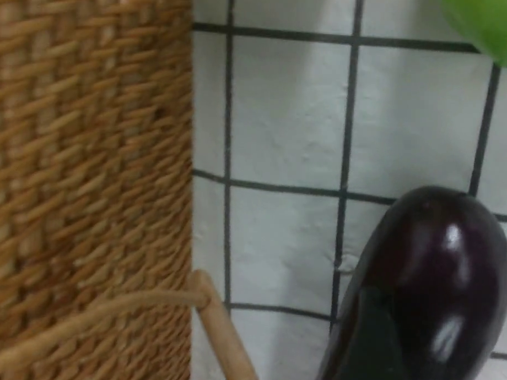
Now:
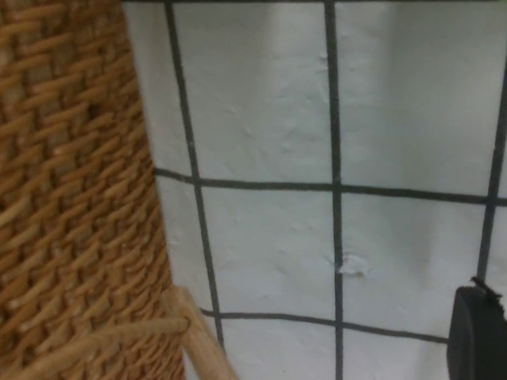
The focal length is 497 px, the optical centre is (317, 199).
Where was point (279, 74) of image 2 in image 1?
[307, 97]
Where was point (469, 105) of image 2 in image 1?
[456, 133]
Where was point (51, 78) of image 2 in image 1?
[137, 82]
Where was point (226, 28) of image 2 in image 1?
[269, 58]
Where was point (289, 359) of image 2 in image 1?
[287, 349]
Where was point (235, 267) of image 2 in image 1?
[250, 260]
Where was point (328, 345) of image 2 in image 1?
[322, 339]
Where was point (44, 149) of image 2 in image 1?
[121, 138]
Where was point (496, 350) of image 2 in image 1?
on the gripper
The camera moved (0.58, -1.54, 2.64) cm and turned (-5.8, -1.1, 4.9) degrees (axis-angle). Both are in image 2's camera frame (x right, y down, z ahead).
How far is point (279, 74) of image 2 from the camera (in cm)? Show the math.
Match in image 1: (307, 97)
Lens distortion: small
Without the rotation = (307, 97) rotated by (5.8, 1.1, -4.9) degrees = (305, 44)
Disparity in y = 44 − 74 = -30 px
Pixels from centre = 44 − 199 = -155 px
Depth = (focal length × move down − pixels from centre × move ahead) / disparity = (497 × (-1.54) − (-155) × 2.64) / (-30) = (-765.38 − (-409.2)) / (-30) = -356.18 / (-30) = 11.9 cm
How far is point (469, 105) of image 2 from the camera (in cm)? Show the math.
Match in image 1: (456, 133)
Lens distortion: small
Without the rotation = (456, 133) rotated by (5.8, 1.1, -4.9) degrees = (461, 68)
Disparity in y = 68 − 105 = -37 px
Pixels from centre = 68 − 199 = -131 px
Depth = (focal length × move down − pixels from centre × move ahead) / disparity = (497 × (-1.54) − (-131) × 2.64) / (-37) = (-765.38 − (-345.84)) / (-37) = -419.54 / (-37) = 11.3 cm
